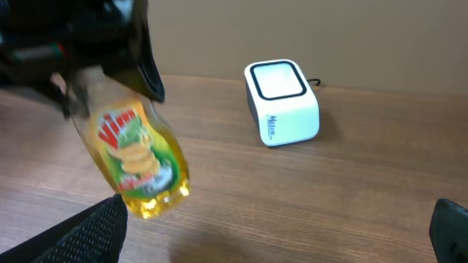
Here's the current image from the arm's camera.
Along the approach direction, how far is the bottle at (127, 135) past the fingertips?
Approximately 0.117 m.

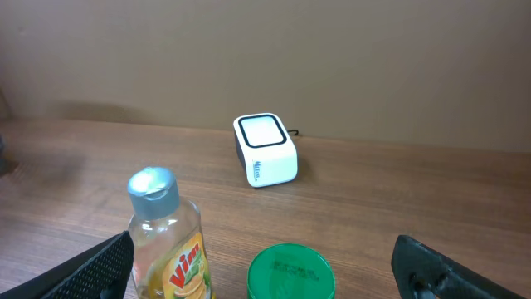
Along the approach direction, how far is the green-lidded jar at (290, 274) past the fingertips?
Approximately 0.073 m.

